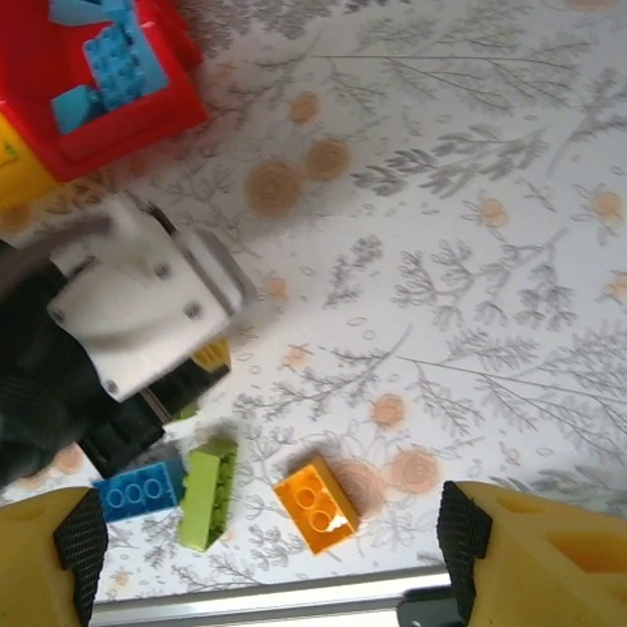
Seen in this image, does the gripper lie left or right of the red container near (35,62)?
right
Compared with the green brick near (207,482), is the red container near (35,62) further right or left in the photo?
left
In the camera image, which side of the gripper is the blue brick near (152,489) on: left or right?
left
